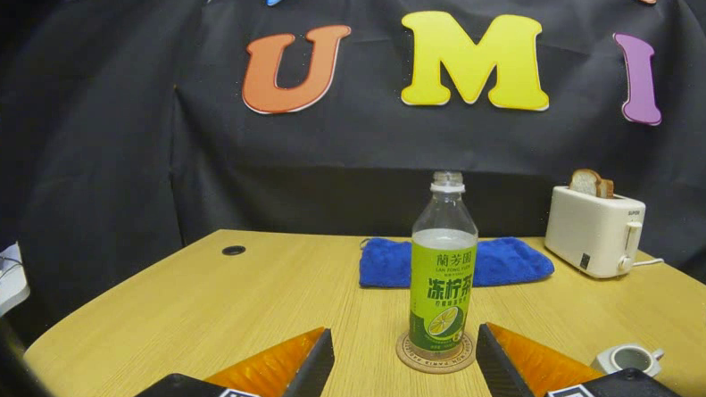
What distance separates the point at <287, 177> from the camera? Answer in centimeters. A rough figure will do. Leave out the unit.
67
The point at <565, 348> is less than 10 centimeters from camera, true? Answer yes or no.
No.
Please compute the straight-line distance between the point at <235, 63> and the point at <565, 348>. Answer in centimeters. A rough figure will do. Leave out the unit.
97
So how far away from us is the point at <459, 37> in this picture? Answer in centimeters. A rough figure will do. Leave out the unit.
53
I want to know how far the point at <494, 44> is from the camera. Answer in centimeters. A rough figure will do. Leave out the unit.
51
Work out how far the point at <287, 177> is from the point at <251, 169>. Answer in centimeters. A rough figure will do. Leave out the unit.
11
